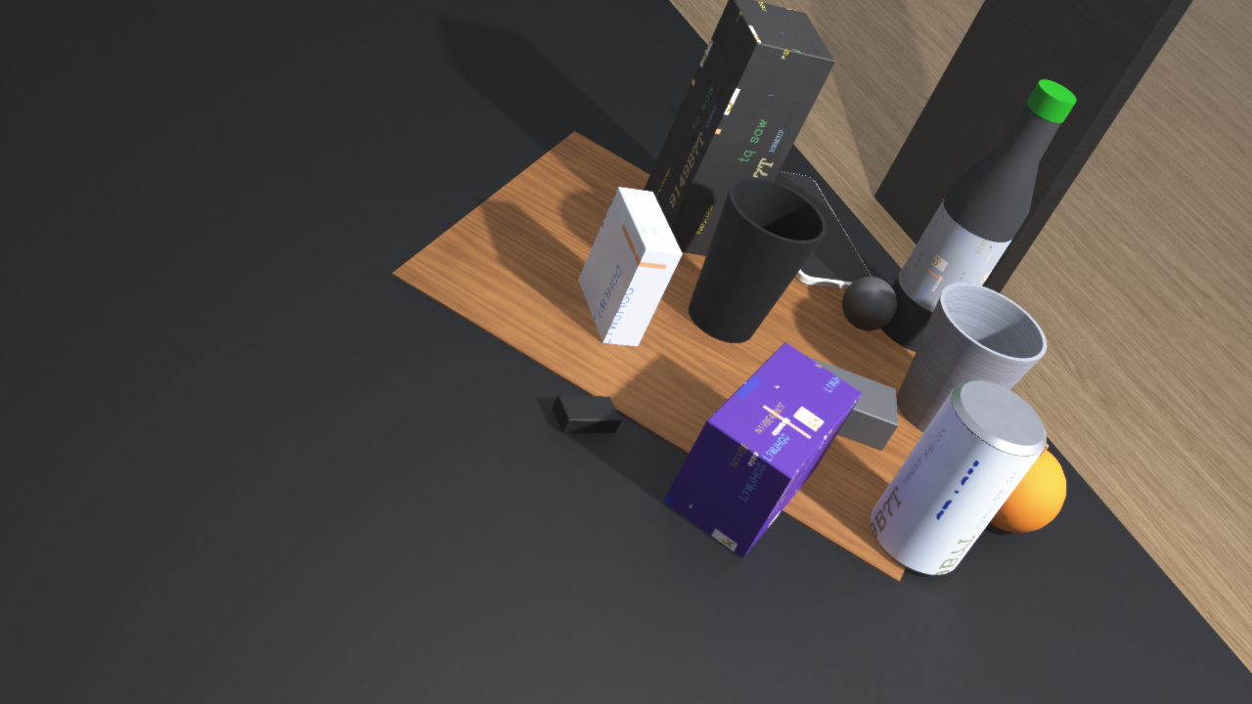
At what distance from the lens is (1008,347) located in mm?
1089

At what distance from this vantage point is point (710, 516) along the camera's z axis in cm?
90.9

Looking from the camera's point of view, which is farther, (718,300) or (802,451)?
(718,300)

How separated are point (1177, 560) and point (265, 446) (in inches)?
68.88

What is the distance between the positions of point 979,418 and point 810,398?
10.7 centimetres

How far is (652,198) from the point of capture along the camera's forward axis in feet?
3.370

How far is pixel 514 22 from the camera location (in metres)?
1.349

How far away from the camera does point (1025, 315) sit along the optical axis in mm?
1079

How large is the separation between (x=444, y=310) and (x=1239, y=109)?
346.6 cm

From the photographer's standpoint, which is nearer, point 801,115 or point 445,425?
point 445,425

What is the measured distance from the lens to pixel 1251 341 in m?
2.876

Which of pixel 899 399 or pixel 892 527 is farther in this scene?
pixel 899 399

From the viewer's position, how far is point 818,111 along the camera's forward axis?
2955 millimetres

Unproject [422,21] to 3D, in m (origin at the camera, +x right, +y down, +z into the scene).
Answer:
(-0.180, -0.292, 1.288)

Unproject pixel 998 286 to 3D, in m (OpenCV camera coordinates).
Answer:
(0.653, -0.114, 2.565)

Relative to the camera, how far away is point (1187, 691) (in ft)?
3.185

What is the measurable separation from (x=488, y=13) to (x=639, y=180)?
25.5 centimetres
